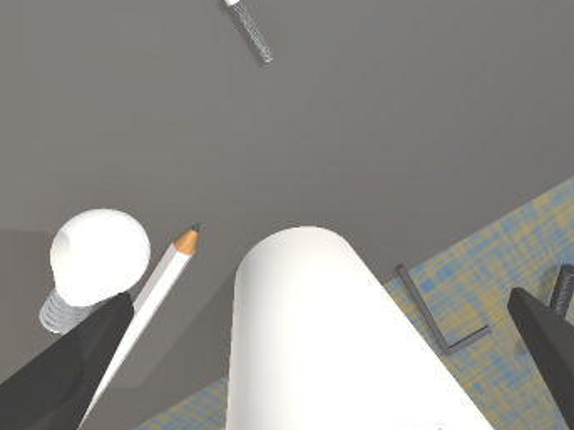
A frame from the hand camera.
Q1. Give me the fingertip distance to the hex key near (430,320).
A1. That's about 3.5 inches.

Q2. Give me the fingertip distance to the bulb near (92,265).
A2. That's about 2.3 inches.

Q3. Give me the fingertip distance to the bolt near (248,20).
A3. That's about 3.0 inches.

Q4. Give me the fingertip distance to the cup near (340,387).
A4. That's about 1.3 inches.

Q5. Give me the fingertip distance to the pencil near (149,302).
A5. That's about 2.3 inches.

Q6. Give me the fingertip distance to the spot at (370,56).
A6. That's about 2.8 inches.

